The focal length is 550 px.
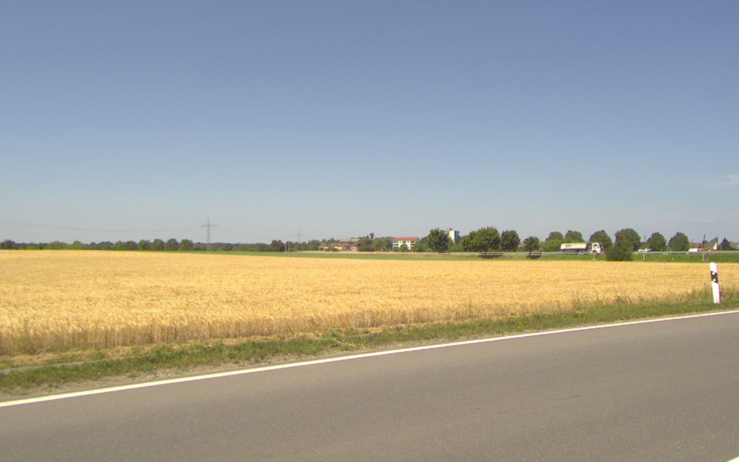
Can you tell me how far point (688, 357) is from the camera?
271 inches

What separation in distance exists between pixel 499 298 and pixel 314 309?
7.59m

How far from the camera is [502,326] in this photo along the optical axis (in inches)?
350

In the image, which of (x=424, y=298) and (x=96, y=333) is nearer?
(x=96, y=333)

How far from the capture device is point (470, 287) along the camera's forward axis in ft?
71.4

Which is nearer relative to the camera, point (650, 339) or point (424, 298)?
point (650, 339)

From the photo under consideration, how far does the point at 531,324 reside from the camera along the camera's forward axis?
9.29 metres

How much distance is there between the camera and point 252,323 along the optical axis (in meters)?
14.4

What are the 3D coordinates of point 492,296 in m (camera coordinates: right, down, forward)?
(4.30, 2.21, 19.67)

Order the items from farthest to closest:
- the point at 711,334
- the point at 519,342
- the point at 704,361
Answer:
the point at 711,334, the point at 519,342, the point at 704,361

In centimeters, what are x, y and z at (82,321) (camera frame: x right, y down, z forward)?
(-644, 197, 1196)

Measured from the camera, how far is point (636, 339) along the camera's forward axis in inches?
315

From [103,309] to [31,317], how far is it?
1.72 m

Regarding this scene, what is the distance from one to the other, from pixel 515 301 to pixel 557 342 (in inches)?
517

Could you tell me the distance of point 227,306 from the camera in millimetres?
14467

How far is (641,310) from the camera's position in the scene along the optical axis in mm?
11275

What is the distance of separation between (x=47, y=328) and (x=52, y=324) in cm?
13

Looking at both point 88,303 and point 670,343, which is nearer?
point 670,343

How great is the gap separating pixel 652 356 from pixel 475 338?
219 cm

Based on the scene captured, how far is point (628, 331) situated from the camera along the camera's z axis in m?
8.72

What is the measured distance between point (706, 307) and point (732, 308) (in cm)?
51

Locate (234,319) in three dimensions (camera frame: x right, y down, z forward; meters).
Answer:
(-3.59, 2.24, 14.29)

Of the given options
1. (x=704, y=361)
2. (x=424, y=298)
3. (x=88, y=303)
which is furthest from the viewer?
(x=424, y=298)
